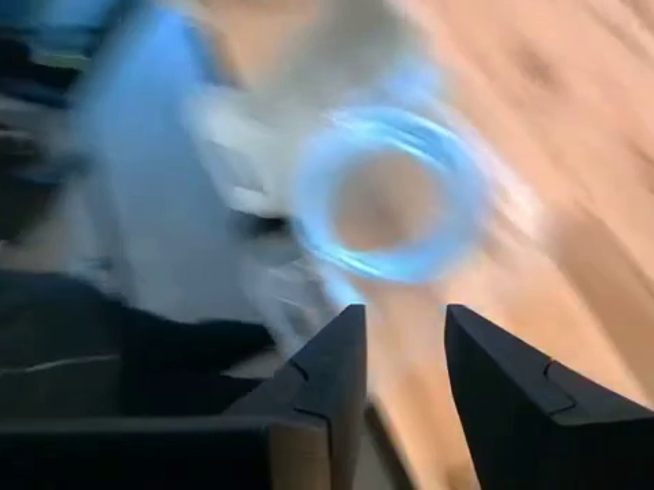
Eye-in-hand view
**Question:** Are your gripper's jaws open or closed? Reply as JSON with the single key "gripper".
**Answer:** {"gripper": "open"}

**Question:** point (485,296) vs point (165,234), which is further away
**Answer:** point (165,234)

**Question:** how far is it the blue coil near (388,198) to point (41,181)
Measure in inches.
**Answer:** 104.0 inches

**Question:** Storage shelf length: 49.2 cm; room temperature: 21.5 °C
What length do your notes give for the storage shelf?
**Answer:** 49.2 cm

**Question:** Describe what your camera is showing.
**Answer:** A blurry view past two dark gripper jaws shows a shiny blue ring-shaped coil on a wooden surface, with pale and dark items to the left.

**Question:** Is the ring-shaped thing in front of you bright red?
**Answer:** No, it's blue.

